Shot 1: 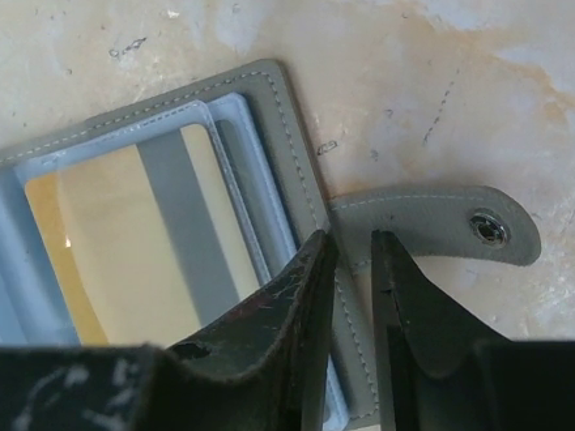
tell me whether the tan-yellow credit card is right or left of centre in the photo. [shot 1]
Left.
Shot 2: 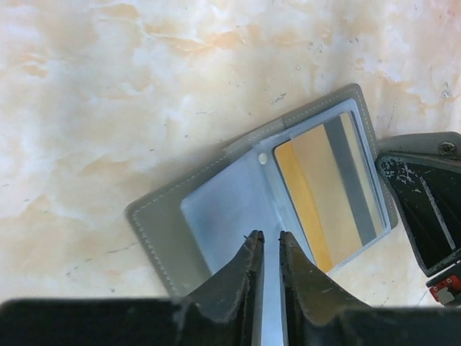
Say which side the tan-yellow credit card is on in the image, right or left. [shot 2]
Right.
